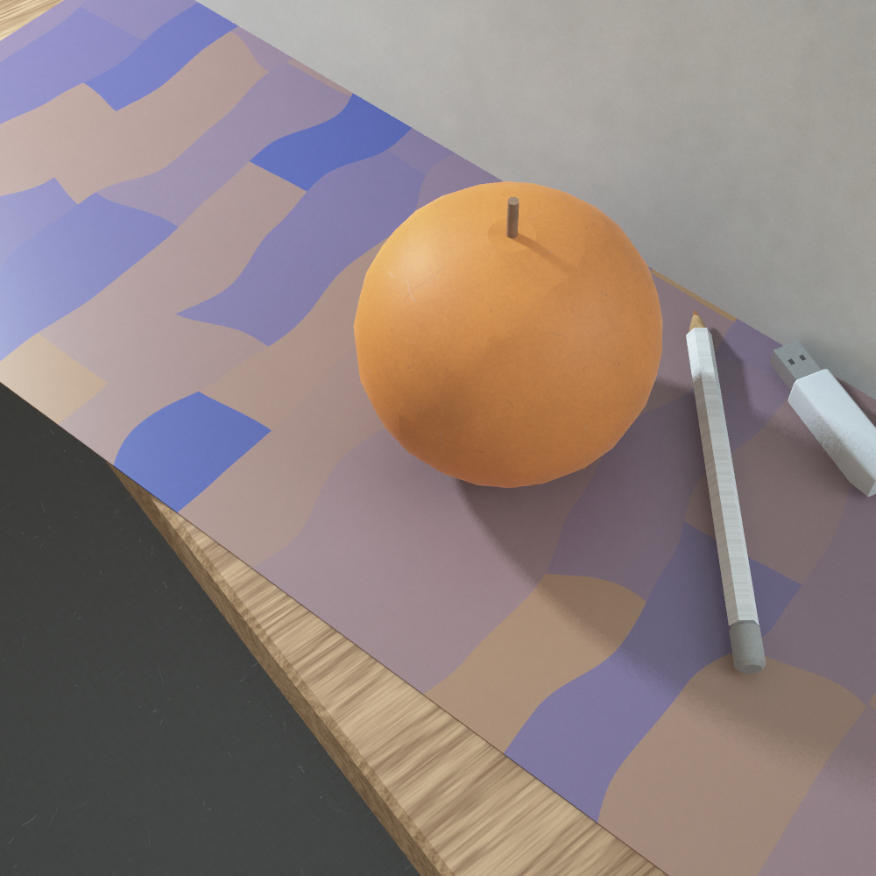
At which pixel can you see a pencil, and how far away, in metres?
[724,503], 0.297 metres

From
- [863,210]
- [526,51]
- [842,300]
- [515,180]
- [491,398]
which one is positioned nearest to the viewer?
[491,398]

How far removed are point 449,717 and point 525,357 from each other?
8.6 cm

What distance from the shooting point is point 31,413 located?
1379 mm

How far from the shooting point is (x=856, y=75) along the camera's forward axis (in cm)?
26.3

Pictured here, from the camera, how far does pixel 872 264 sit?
29.4 centimetres

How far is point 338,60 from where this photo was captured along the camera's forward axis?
0.395 m

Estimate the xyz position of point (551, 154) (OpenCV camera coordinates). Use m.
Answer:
(0.034, -0.084, 0.351)

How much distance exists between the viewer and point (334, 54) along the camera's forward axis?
0.395 metres

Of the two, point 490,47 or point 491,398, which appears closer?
point 491,398

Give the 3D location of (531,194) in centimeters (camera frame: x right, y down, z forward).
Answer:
(2.2, -5.7, 27.5)

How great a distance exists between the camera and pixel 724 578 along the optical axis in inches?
11.31

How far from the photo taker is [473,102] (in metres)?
0.361

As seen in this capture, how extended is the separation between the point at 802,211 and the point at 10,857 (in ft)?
3.361

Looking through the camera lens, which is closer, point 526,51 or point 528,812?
point 528,812

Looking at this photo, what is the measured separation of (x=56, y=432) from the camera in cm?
136.2

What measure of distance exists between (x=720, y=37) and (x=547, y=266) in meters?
0.075

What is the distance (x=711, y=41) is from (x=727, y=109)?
0.018m
